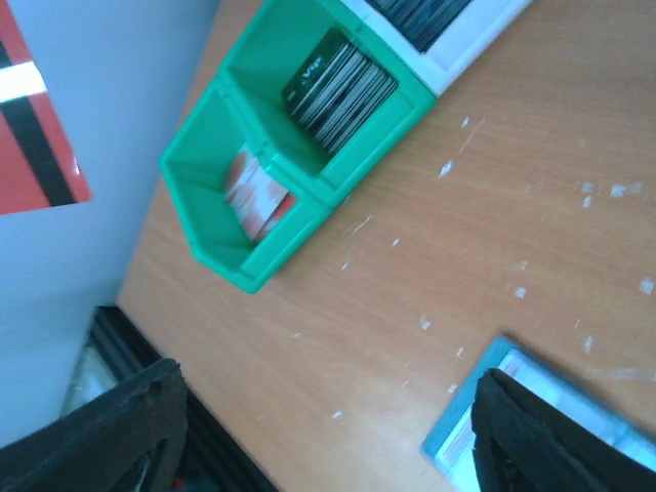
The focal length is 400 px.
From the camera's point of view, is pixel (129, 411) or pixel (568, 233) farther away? Pixel (568, 233).
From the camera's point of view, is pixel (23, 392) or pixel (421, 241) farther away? Pixel (23, 392).
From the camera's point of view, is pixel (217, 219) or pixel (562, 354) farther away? Pixel (217, 219).
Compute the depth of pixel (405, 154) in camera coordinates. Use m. 0.340 meters.
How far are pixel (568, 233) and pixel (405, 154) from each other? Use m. 0.140 meters.
